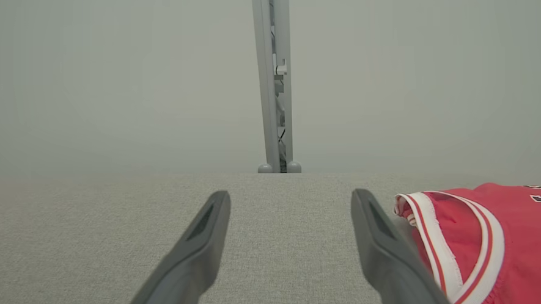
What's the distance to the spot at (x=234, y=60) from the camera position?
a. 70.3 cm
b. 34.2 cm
a
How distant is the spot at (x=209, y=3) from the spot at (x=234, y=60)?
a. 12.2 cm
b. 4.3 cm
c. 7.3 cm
a
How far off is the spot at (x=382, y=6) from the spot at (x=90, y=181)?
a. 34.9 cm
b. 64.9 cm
b
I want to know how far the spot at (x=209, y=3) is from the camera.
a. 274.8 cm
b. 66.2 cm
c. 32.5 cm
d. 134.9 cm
b
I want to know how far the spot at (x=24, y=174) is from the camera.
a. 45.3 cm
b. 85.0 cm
b
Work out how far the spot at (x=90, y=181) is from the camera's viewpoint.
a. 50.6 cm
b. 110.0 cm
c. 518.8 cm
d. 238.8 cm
a
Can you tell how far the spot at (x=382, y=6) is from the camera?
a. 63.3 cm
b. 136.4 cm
a
